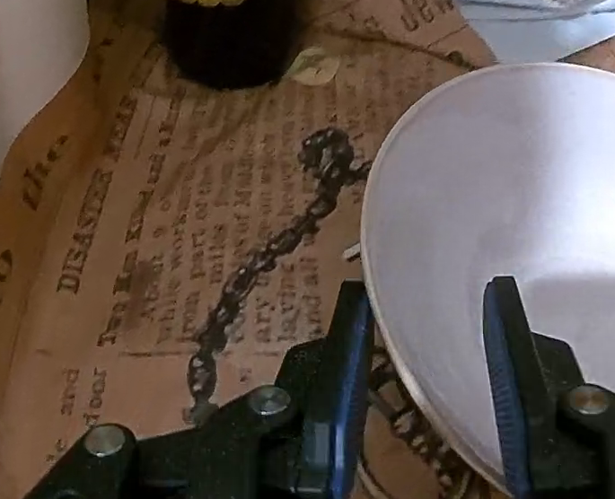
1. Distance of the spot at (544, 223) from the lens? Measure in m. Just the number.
0.177
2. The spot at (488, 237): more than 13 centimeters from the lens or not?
Yes.
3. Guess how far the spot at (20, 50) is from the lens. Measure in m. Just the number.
0.177
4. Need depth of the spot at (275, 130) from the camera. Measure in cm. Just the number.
24.1
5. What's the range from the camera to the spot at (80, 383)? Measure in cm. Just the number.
17.3
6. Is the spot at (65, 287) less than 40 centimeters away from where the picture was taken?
Yes.
